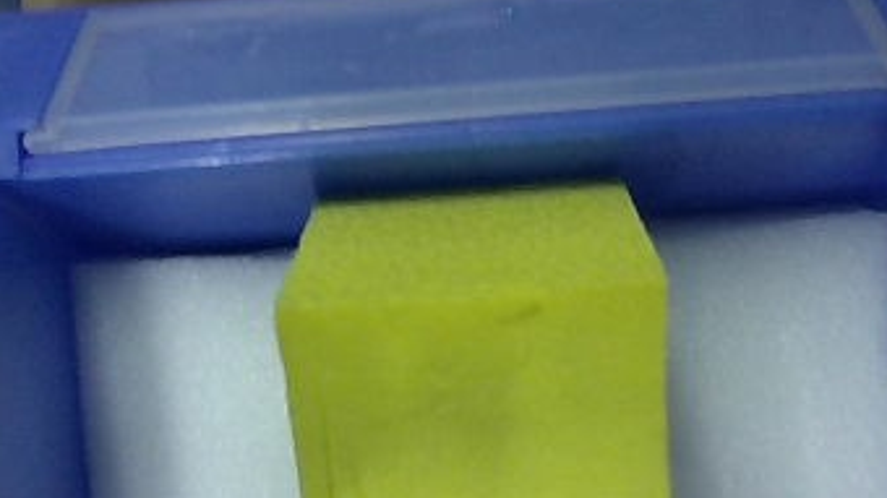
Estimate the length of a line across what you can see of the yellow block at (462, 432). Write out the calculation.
Physical span ≈ 5.9 cm
Edge pixels: (294, 442), (667, 421)
Span in pixels = √((667 − 294)² + (442 − 421)²) = 374 px
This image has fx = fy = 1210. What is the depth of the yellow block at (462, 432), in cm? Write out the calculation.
Distance from the camera = focal length × physical span / span in pixels = 1210 × 5.9 / 374 = 19.1 cm
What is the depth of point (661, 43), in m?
0.215
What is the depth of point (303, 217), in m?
0.232
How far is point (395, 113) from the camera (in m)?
0.210
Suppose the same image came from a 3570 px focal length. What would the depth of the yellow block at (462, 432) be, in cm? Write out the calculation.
Distance from the camera = focal length × physical span / span in pixels = 3570 × 5.9 / 374 = 56.3 cm
